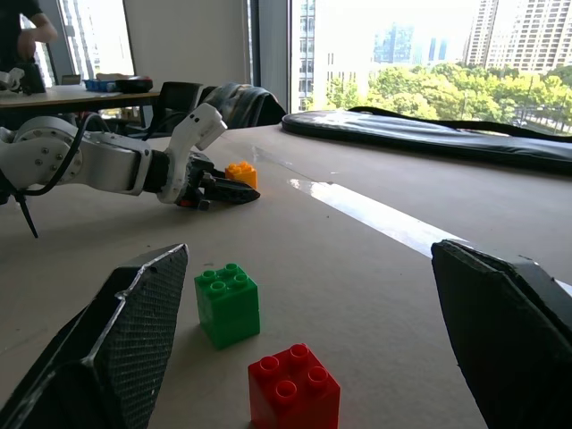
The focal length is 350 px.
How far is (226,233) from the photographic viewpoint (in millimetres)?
355

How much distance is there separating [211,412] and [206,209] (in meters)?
0.255

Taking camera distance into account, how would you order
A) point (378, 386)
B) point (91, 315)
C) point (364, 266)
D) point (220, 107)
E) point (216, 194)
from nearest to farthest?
point (91, 315) < point (378, 386) < point (364, 266) < point (216, 194) < point (220, 107)

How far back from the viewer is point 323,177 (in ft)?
1.685

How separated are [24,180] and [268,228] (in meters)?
0.227

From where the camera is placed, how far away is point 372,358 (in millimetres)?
208

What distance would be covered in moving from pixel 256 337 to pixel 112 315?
0.176 meters

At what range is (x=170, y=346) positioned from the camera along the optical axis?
0.088 m

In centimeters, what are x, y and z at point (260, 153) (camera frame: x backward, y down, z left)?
(-64.4, -11.3, 3.6)

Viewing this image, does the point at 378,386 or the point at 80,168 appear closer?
the point at 378,386

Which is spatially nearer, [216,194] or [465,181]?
[216,194]

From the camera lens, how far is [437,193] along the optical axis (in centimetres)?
45.6

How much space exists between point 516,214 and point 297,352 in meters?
0.352

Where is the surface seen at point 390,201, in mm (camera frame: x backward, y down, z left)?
(-432, -17, -134)

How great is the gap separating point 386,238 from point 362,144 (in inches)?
16.47

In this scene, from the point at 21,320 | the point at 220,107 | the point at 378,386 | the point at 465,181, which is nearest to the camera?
the point at 378,386

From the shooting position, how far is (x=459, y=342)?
0.277 ft

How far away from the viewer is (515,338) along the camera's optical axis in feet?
0.214

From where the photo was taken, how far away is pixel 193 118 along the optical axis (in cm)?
36.9

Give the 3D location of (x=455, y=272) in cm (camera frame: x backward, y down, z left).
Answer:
(-8.7, 1.4, -4.3)

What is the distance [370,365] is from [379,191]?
29.5 centimetres

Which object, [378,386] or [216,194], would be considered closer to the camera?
[378,386]

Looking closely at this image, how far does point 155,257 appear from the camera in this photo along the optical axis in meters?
0.084
